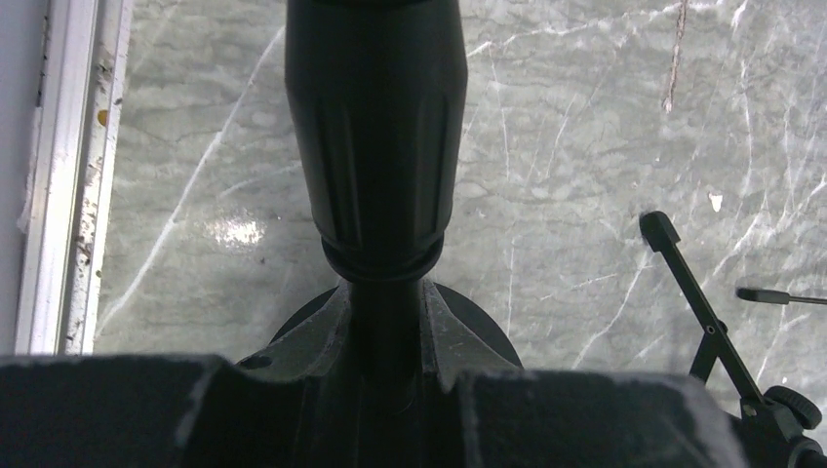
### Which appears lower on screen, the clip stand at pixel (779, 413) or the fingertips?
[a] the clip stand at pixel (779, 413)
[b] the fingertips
[a] the clip stand at pixel (779, 413)

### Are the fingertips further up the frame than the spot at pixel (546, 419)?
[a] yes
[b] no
[a] yes

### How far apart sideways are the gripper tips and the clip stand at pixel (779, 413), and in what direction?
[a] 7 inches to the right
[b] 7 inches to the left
[a] 7 inches to the right

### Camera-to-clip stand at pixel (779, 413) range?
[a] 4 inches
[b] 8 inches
[b] 8 inches

